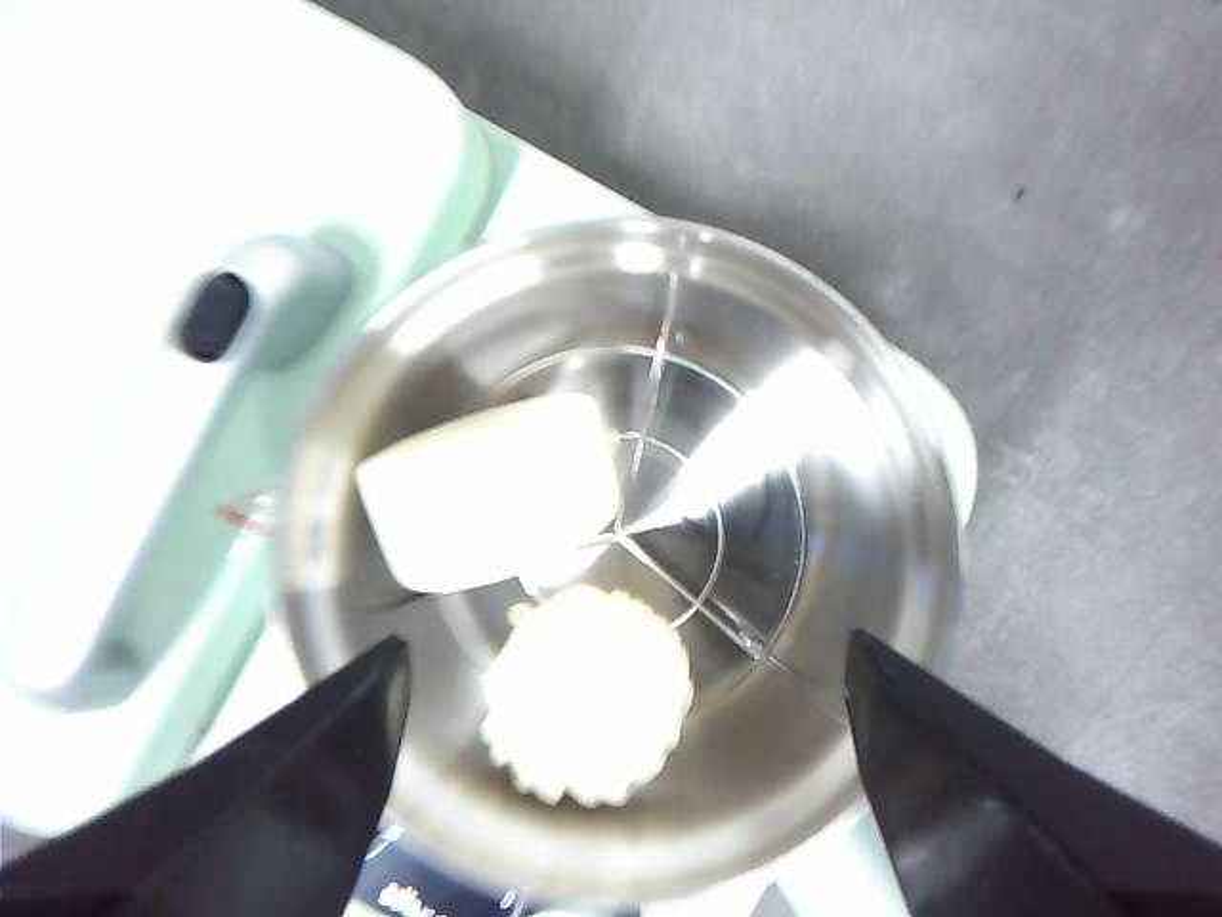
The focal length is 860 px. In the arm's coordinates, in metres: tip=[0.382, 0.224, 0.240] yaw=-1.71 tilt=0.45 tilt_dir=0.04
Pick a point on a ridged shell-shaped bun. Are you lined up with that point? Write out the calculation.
Ridged shell-shaped bun: pixel (583, 694)
Where the gripper would land: (664, 586)
Gap right in the image ~ -0.019 m
Gap up in the image ~ -0.025 m
Image right, in the arm's axes = (cos(yaw), sin(yaw)) = (cos(-1.71), sin(-1.71)) = (-0.139, -0.990)
Image up, in the arm's axes = (-sin(yaw), cos(yaw)) = (0.990, -0.139)
Move = gap right * image right + gap up * image up = -0.019 * (-0.139, -0.990) + (-0.025) * (0.990, -0.139) = (-0.022, 0.022) m
New position = tip + move = (0.382, 0.224) + (-0.022, 0.022) = (0.360, 0.246) m
Distance to move = sqrt((-0.022)**2 + 0.022**2) = 0.031 m
Lined up (within 0.02 m)? 0.031 >= 0.02, so no
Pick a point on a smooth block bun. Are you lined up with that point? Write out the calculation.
Smooth block bun: pixel (489, 490)
Where the gripper would land: (664, 586)
Gap right in the image ~ -0.038 m
Gap up in the image ~ 0.026 m
Image right, in the arm's axes = (cos(yaw), sin(yaw)) = (cos(-1.71), sin(-1.71)) = (-0.139, -0.990)
Image up, in the arm's axes = (-sin(yaw), cos(yaw)) = (0.990, -0.139)
Move = gap right * image right + gap up * image up = -0.038 * (-0.139, -0.990) + 0.026 * (0.990, -0.139) = (0.031, 0.034) m
New position = tip + move = (0.382, 0.224) + (0.031, 0.034) = (0.413, 0.258) m
Distance to move = sqrt(0.031**2 + 0.034**2) = 0.046 m
Lined up (within 0.02 m)? 0.046 >= 0.02, so no
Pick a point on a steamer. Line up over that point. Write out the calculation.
Steamer: pixel (839, 383)
Where the gripper would land: (664, 586)
Gap right in the image ~ 0.039 m
Gap up in the image ~ 0.050 m
Image right, in the arm's axes = (cos(yaw), sin(yaw)) = (cos(-1.71), sin(-1.71)) = (-0.139, -0.990)
Image up, in the arm's axes = (-sin(yaw), cos(yaw)) = (0.990, -0.139)
Move = gap right * image right + gap up * image up = 0.039 * (-0.139, -0.990) + 0.050 * (0.990, -0.139) = (0.044, -0.046) m
New position = tip + move = (0.382, 0.224) + (0.044, -0.046) = (0.426, 0.178) m
Distance to move = sqrt(0.044**2 + (-0.046)**2) = 0.064 m
Already lined up (within 0.02 m)? 0.064 >= 0.02, so no
